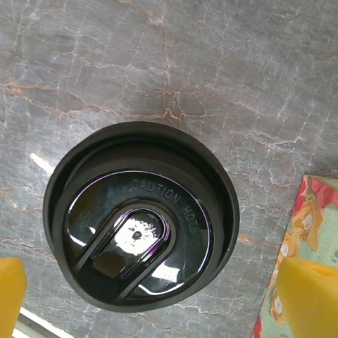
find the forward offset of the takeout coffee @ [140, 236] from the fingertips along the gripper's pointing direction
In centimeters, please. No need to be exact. It's 2cm.
